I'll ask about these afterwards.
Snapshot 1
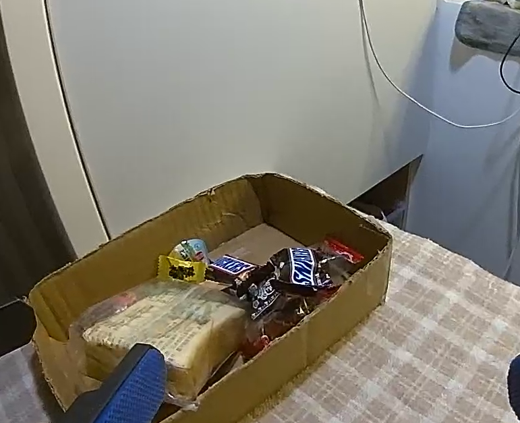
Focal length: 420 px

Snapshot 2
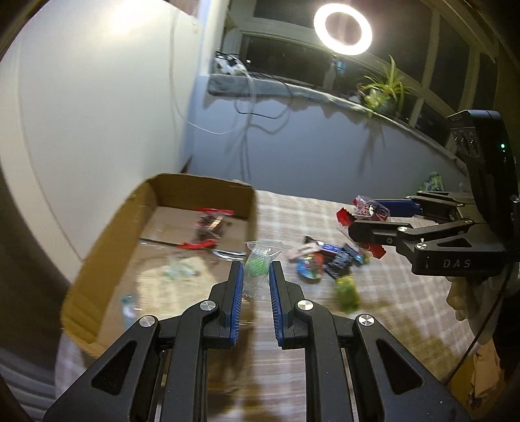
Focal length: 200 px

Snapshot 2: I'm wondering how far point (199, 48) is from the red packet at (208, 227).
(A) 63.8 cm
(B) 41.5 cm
A
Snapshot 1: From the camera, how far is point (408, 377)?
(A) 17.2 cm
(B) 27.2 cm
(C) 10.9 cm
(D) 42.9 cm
B
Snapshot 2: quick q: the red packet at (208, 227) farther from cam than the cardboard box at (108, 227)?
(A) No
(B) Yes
B
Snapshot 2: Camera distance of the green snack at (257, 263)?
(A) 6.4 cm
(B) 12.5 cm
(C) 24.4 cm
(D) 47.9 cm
B
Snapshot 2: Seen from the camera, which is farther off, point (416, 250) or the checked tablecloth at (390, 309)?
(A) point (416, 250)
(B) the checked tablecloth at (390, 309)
B
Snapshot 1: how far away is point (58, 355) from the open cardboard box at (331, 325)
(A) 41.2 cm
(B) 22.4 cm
B
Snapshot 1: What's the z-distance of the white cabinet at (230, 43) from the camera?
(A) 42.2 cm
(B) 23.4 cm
A
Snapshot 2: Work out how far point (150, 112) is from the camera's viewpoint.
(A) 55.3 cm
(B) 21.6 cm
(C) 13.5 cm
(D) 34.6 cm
D
